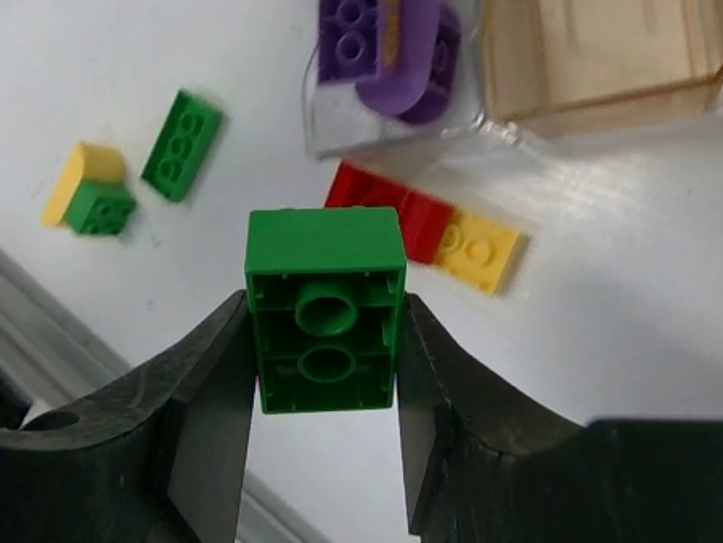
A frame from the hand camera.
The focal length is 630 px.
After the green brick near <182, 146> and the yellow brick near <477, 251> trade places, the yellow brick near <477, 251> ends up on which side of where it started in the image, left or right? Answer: left
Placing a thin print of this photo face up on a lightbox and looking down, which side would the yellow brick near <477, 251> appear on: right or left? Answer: right
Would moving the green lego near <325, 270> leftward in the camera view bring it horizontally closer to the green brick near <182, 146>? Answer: yes
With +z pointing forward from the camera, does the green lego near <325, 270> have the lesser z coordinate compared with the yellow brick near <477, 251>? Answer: yes
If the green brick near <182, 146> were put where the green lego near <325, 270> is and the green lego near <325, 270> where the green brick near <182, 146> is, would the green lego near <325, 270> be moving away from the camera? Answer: yes
